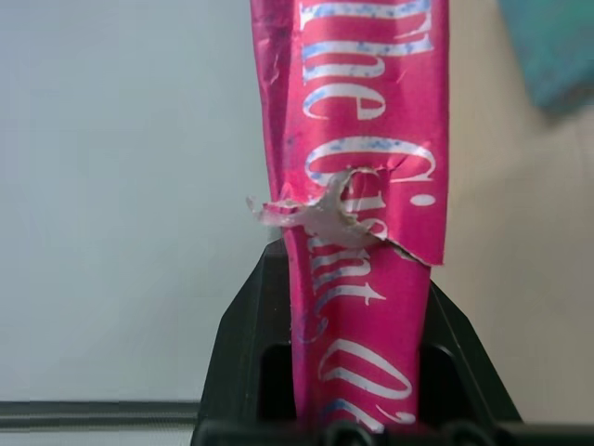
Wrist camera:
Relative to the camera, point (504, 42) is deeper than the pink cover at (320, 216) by 30 centimetres.
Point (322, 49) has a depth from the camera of 6 centimetres.
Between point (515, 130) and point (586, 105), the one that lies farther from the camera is point (515, 130).
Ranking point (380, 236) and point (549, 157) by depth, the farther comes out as point (549, 157).
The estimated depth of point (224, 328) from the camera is 6 centimetres.
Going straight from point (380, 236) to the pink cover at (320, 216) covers 1 centimetre.
